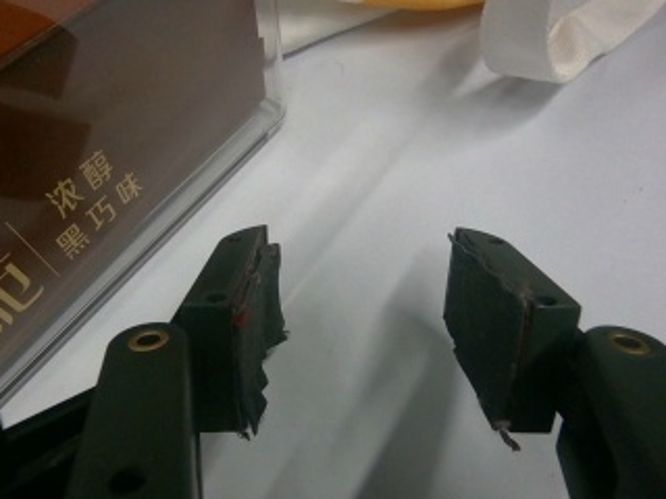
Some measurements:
Q: Depth to the surface at (x=165, y=38), please. (Unit: millimetres)
A: The scene depth at the surface at (x=165, y=38) is 97 mm.
Q: Distance from camera: which is greater, the surface at (x=648, y=104) or the brown chocolate box located at (x=34, y=208)?
A: Between the surface at (x=648, y=104) and the brown chocolate box located at (x=34, y=208), the object deeper in the scene is the surface at (x=648, y=104).
Q: Judging from the image, how far is the surface at (x=165, y=38) from the brown chocolate box located at (x=34, y=208) in millimetres?
A: As the crow flies, the surface at (x=165, y=38) to the brown chocolate box located at (x=34, y=208) is 45 mm.
